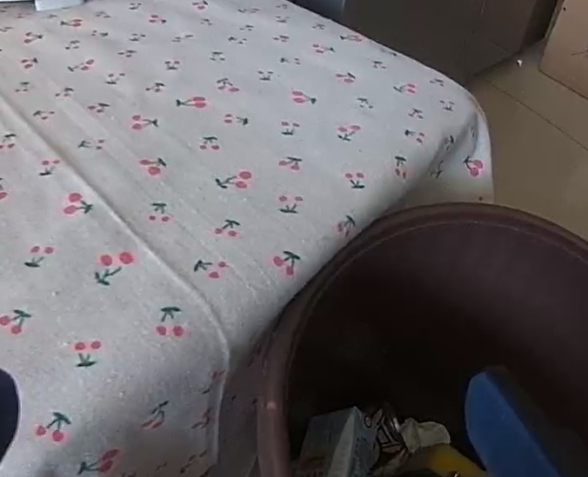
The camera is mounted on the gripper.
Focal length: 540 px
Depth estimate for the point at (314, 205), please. ~249 mm.
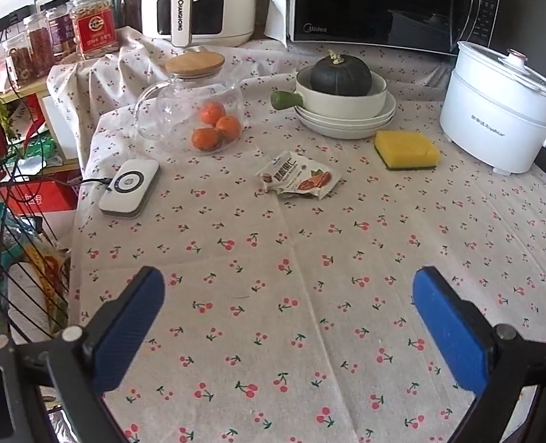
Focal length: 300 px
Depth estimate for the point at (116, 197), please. ~327 mm.
